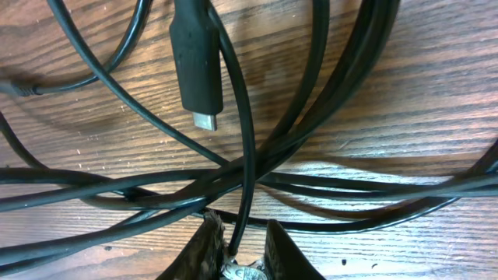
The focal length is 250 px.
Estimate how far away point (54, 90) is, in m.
0.14
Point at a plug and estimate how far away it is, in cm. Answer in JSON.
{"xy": [194, 35], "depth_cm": 6.1}
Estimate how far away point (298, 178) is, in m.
0.12
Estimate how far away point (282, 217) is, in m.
0.13
